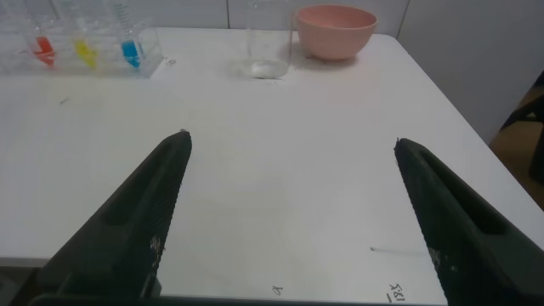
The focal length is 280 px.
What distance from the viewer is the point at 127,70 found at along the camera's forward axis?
0.467 meters

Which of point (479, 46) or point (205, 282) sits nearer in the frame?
point (205, 282)

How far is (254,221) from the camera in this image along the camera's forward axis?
0.257 m

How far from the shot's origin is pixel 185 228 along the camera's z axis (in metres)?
0.251

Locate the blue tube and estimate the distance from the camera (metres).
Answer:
(130,51), 0.441 metres

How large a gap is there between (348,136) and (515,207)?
0.184m

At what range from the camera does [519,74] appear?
70.7 cm

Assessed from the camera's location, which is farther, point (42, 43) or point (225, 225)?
point (42, 43)

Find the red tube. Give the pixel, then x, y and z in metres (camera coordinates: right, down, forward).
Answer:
(42, 47), at (-0.373, -0.179, 0.449)

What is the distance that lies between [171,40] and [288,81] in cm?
30.4

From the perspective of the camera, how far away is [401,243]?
243 mm

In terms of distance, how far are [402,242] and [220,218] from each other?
0.544 feet

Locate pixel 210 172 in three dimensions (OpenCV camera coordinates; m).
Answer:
(-0.065, 0.019, 0.303)

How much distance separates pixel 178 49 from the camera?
55.8 cm

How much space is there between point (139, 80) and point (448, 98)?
0.770 meters

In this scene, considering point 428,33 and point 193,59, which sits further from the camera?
point 428,33

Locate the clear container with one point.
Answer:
(269, 42)

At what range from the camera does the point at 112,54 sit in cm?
45.2

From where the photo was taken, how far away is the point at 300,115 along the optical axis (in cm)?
39.0

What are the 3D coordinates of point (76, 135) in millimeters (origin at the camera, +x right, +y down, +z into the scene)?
(-246, -26, 348)
